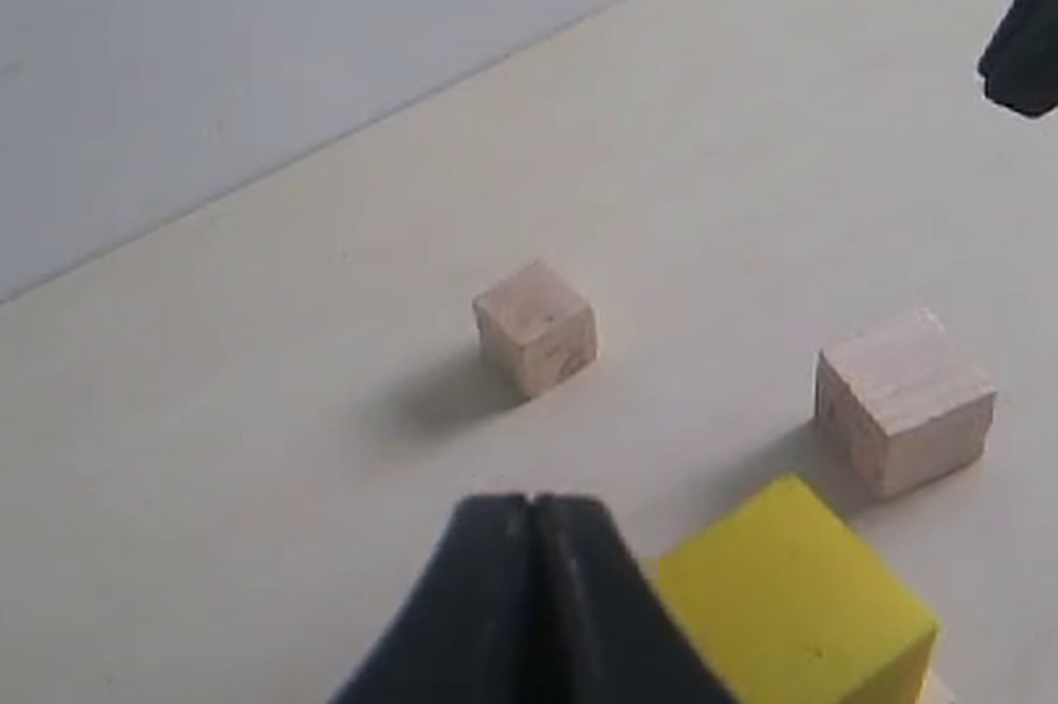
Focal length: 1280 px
Identify the one closer to the camera: the bright yellow cube at (790,608) or the small wood cube at (902,397).
The bright yellow cube.

how wide would u say the small wood cube at (902,397) is
Report lengths in m.
0.066 metres.

